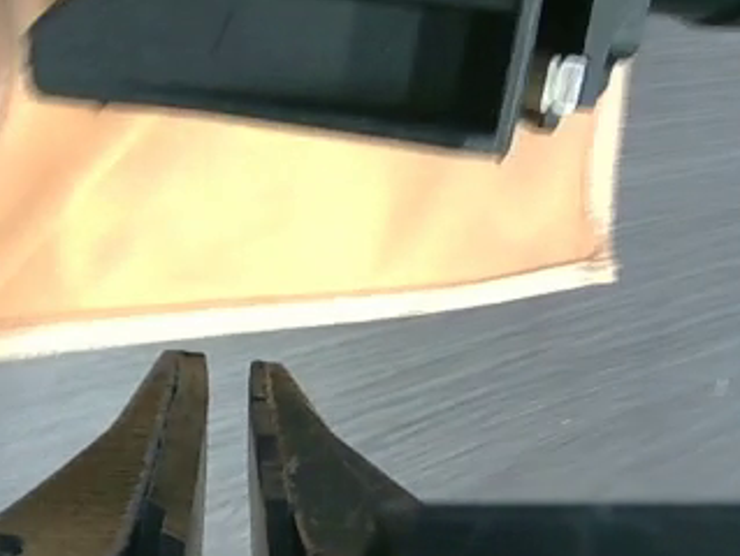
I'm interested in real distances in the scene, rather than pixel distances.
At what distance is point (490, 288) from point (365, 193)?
2.59 inches

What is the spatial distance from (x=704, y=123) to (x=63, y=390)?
278 mm

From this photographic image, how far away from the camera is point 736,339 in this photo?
0.432 m

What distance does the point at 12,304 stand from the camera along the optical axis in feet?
0.655

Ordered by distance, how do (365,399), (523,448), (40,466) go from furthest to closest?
(523,448)
(365,399)
(40,466)

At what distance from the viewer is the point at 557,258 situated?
331 millimetres

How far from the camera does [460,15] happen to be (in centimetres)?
14.9

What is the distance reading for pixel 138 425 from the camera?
107 millimetres

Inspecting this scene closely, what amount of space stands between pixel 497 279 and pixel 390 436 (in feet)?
0.209

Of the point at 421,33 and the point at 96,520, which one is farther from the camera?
the point at 421,33

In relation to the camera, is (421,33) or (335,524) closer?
(335,524)

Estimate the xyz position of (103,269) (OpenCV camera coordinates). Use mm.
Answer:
(-64, -2, 212)

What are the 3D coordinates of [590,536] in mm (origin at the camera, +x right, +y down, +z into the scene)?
(8, 10, 36)

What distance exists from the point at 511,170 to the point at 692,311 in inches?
5.46

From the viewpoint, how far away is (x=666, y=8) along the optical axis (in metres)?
0.181

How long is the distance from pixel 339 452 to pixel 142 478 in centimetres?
2.2

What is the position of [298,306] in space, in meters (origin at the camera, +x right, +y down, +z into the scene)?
(-0.021, 0.008, 0.256)

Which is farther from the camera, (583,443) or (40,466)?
(583,443)

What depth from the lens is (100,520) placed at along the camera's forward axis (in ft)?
0.257

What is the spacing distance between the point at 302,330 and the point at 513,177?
94mm

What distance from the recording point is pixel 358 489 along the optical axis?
0.090 m

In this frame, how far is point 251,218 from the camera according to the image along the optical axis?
0.240 m

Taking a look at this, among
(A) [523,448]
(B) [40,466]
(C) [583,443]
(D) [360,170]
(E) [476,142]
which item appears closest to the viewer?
(E) [476,142]
